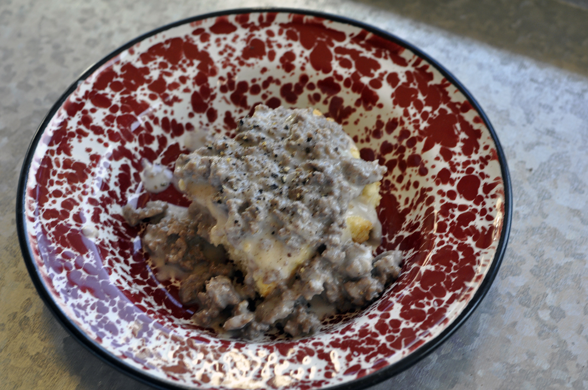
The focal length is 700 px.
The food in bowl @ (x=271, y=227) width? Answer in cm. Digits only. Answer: 11.0
